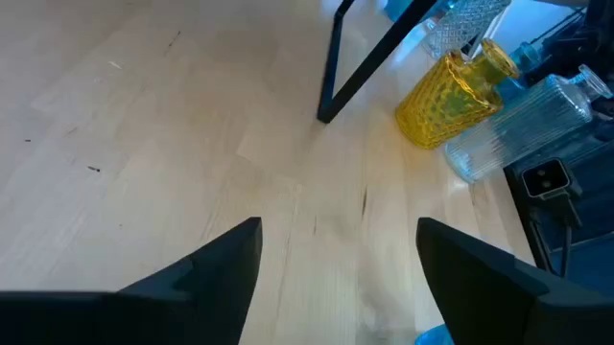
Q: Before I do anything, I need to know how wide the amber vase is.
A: I'd put it at 6.5cm.
